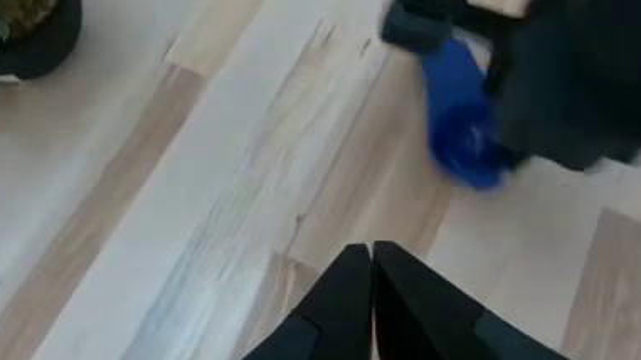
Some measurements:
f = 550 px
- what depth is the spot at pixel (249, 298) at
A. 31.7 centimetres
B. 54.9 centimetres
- A. 31.7 centimetres
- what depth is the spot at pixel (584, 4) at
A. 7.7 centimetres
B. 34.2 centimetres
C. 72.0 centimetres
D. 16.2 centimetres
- D. 16.2 centimetres
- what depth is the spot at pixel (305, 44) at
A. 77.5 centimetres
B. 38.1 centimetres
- B. 38.1 centimetres
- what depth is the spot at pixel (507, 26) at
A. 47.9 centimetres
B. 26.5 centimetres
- B. 26.5 centimetres
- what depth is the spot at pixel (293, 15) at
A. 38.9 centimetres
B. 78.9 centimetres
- A. 38.9 centimetres
